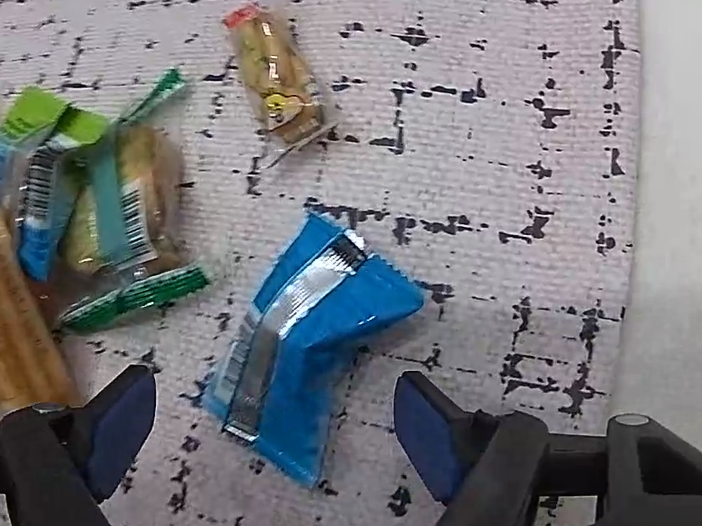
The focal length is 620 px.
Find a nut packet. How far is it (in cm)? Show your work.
Location: (276, 72)
Endpoints: (245, 91), (305, 59)
Apparent size = √((305 - 245)² + (91 - 59)²) = 68 px
Actual size ≈ 2.1 cm
Distance from the camera = focal length × actual size / apparent size = 620 × 2.1 / 68 = 19.1 cm
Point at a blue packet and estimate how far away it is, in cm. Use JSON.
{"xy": [305, 339], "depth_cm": 15.0}
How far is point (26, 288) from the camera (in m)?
0.19
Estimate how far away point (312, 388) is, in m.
0.15
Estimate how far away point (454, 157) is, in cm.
17.2
